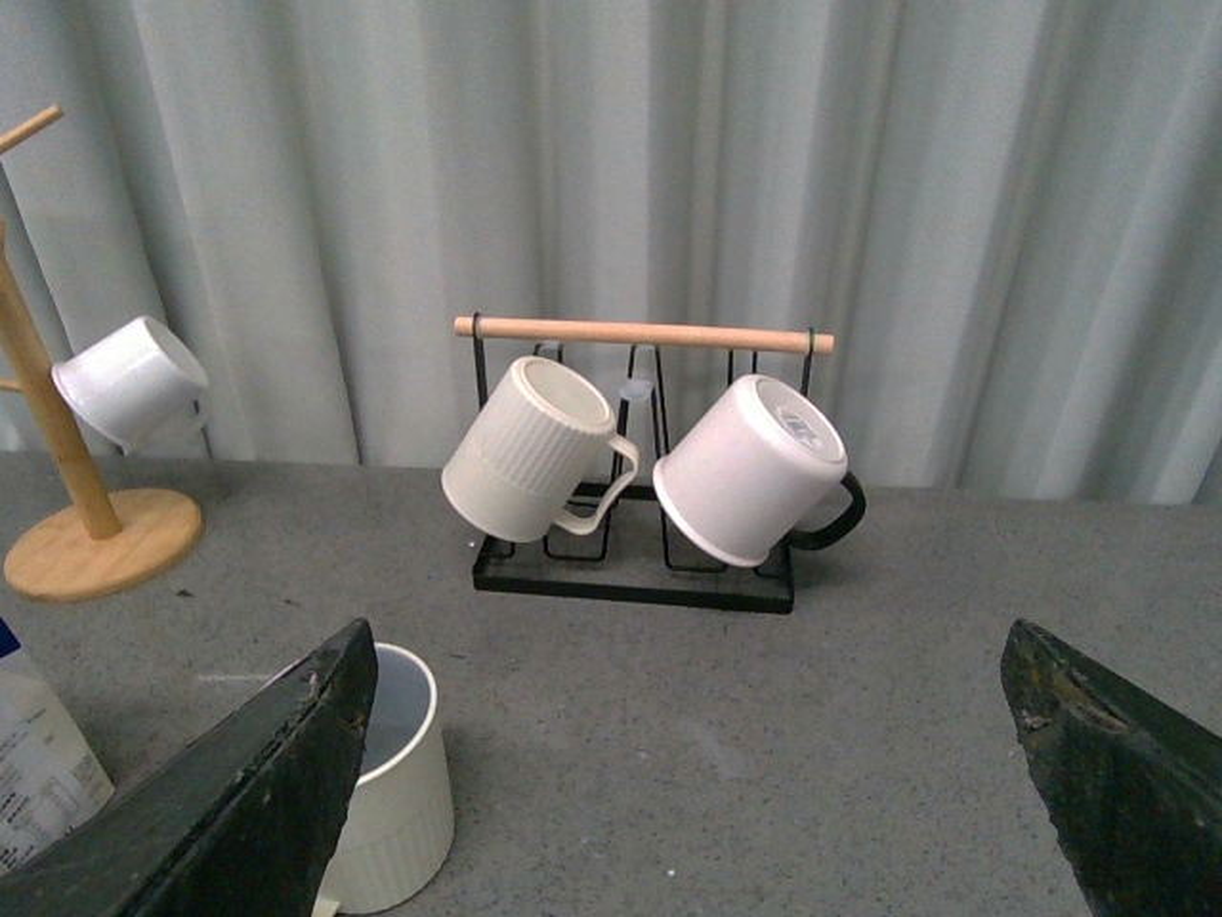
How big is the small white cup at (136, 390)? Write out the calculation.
Real size ~ 8.7 cm
Edges: (84, 420), (196, 357)
Size in the image = sqrt((196 - 84)**2 + (420 - 357)**2) = 129 px
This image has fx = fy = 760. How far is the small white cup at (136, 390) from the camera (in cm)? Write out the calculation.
Distance = focal length * real size / size in the image = 760 * 8.7 / 129 = 51.3 cm
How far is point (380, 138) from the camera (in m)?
0.554
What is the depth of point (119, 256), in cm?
60.3
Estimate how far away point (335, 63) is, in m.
0.538
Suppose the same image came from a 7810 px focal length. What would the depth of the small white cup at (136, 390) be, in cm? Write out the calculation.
Distance = focal length * real size / size in the image = 7810 * 8.7 / 129 = 526.7 cm
